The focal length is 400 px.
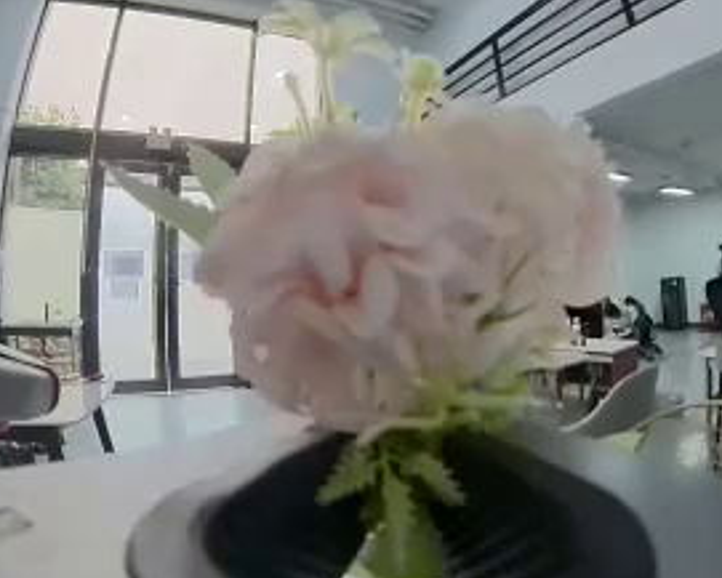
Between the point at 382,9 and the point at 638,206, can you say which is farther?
the point at 638,206

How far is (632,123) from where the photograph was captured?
332.5 cm

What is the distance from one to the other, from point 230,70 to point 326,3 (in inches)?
62.05

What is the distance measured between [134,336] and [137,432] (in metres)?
1.327

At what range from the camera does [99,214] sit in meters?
4.013

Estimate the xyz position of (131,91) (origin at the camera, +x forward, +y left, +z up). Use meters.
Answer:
(4.046, 2.747, 2.178)

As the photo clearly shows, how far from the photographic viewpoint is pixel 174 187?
4.290 meters

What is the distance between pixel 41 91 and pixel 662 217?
29.272 ft

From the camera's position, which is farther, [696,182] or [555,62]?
[696,182]

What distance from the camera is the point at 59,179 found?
382.8 centimetres

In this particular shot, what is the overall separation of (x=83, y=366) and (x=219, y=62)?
384.1cm

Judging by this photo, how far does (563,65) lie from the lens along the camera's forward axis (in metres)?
2.837

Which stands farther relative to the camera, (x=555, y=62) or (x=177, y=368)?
(x=177, y=368)

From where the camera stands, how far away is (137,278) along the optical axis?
421.4cm

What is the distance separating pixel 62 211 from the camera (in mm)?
3857

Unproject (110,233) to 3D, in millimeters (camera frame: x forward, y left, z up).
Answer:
(4074, 2751, 519)

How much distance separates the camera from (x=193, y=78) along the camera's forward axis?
169.94 inches
